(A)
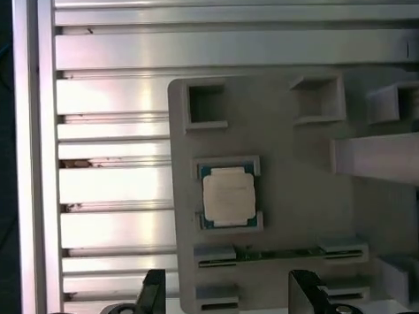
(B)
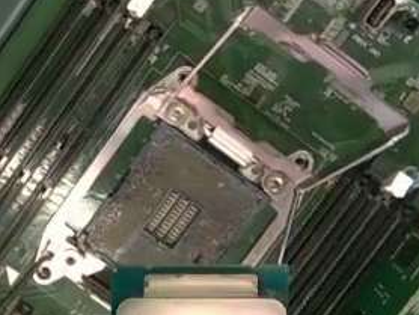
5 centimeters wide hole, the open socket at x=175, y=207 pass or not No
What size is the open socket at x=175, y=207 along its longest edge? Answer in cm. 13.0 centimeters
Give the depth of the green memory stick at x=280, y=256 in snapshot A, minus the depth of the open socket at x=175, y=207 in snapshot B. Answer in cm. 6.5 centimeters
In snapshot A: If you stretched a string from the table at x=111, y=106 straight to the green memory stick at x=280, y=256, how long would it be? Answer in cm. 19.7 centimeters
